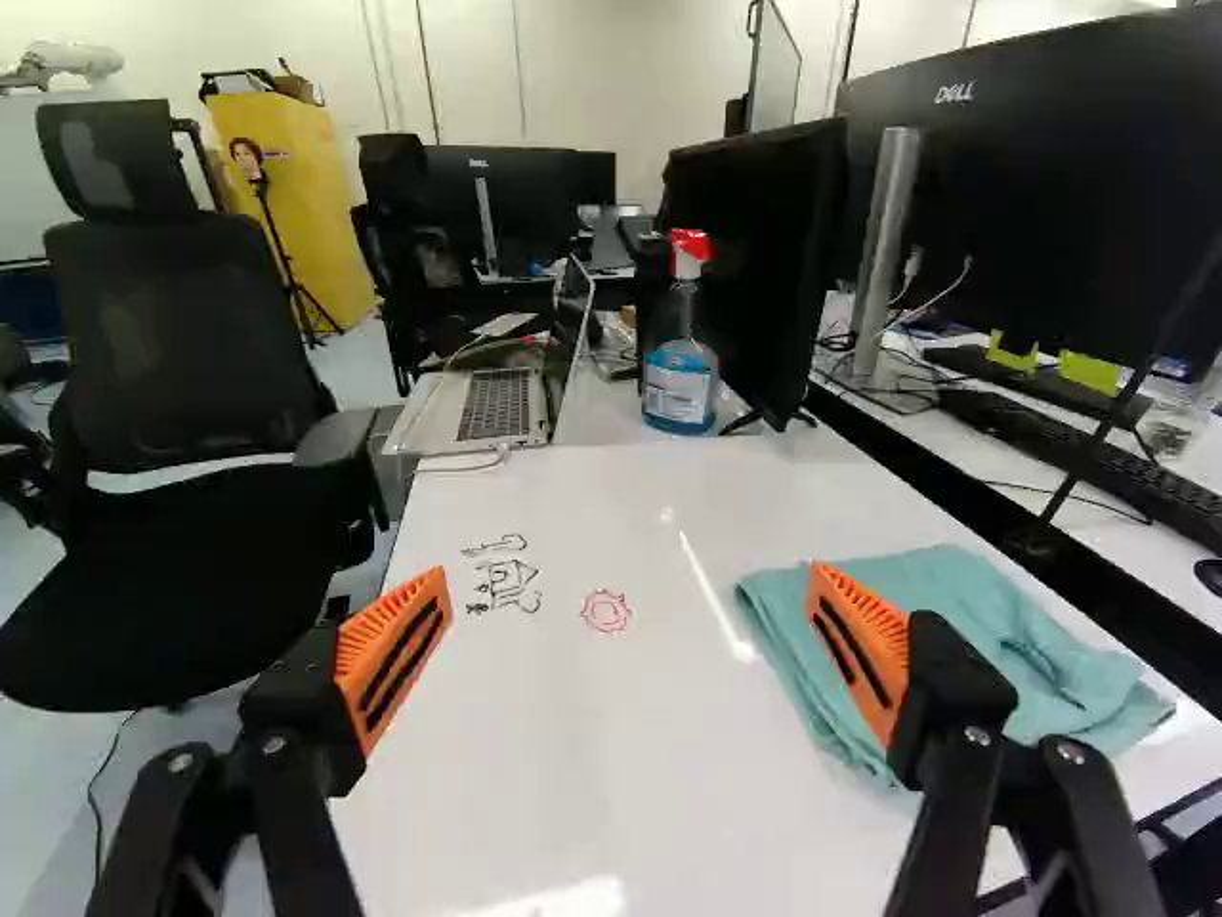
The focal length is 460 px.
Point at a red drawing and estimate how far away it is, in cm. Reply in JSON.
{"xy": [606, 610], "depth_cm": 39.3}
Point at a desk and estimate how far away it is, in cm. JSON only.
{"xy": [575, 765], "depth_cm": 28.5}
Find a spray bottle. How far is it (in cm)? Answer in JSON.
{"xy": [678, 365], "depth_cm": 63.0}
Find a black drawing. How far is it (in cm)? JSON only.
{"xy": [508, 583], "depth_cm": 41.8}
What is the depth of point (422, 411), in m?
0.696
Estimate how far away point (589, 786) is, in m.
0.274
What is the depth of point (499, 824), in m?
0.256
